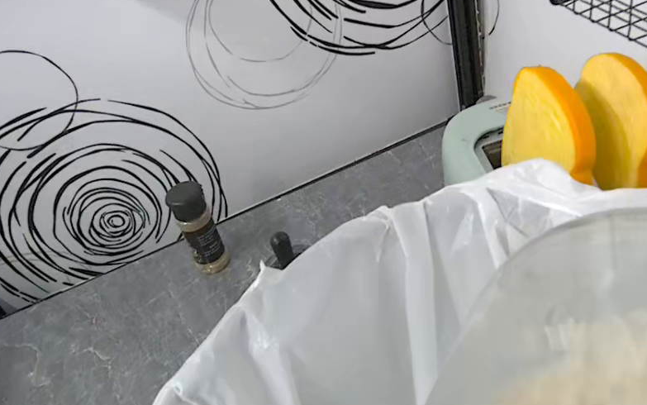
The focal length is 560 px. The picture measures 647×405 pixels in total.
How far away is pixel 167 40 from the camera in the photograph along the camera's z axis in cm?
68.4

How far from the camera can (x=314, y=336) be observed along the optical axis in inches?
9.01

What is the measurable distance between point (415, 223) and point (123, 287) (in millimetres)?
559

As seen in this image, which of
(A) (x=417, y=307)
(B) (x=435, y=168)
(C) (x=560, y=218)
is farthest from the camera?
(B) (x=435, y=168)

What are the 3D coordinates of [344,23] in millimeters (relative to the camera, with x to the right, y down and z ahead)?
(31, -224, 734)

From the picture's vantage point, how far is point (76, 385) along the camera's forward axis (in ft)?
2.02

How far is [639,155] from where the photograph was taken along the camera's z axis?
323 mm

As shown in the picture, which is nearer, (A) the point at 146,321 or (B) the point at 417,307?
(B) the point at 417,307

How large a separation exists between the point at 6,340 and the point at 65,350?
91mm

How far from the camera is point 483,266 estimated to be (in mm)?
237

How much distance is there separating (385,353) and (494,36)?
61.3cm

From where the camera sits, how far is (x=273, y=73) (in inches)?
29.21

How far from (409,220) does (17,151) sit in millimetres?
617

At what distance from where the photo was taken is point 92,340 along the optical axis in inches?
25.92

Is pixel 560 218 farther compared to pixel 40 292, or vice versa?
pixel 40 292

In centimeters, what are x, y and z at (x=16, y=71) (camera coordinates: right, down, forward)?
(-34.4, -13.9, 65.5)

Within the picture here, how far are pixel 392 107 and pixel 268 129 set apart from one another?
0.19m

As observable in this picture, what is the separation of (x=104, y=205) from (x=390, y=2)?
0.46 meters

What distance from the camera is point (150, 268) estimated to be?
2.368 feet

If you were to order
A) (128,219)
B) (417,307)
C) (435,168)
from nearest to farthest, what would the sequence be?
1. (417,307)
2. (435,168)
3. (128,219)

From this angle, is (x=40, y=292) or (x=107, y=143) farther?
(x=40, y=292)

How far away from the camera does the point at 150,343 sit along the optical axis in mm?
631

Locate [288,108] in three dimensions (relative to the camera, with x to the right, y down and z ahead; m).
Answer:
(-0.045, -0.122, 0.773)
